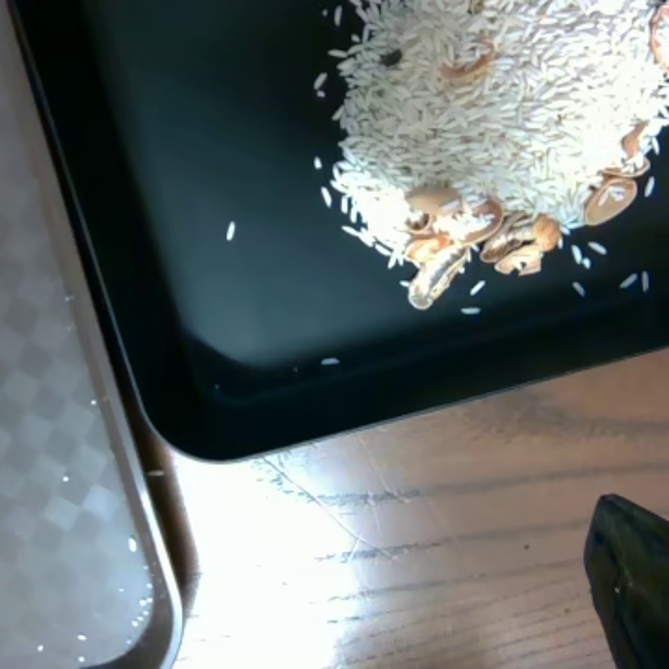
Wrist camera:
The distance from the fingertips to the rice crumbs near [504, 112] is 17.7 centimetres.
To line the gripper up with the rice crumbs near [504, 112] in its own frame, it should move 7.8 centimetres right and 5.4 centimetres up.
